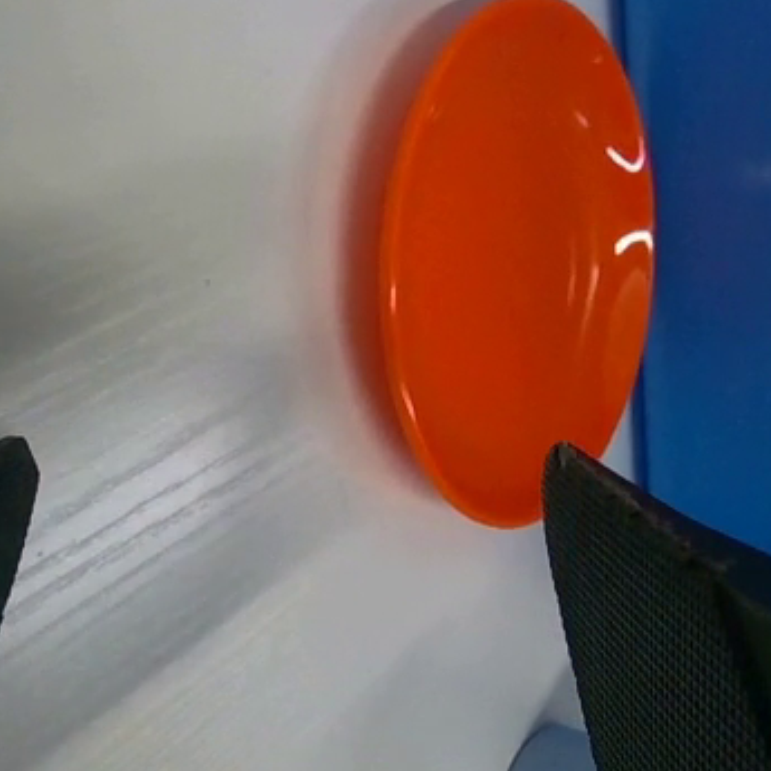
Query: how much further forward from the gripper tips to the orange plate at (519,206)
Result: ~0.120m
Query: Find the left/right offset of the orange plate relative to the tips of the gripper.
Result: Right: 0.065m
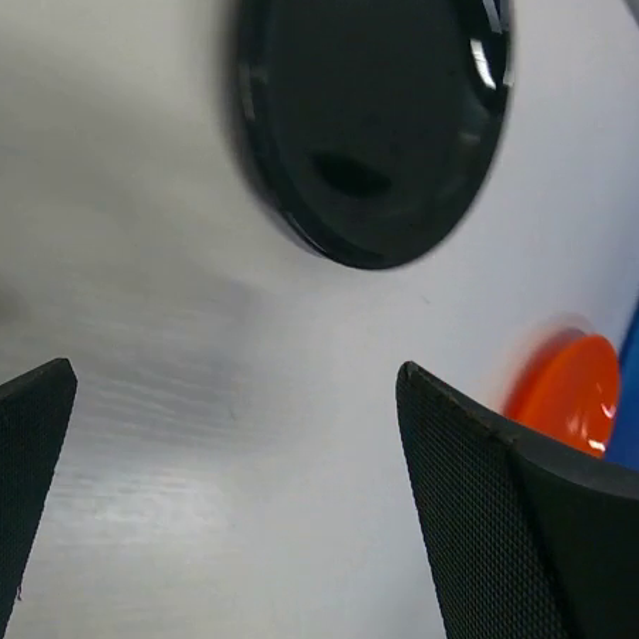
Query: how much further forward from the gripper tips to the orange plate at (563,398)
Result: ~0.117m
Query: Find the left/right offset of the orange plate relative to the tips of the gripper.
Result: Right: 0.222m
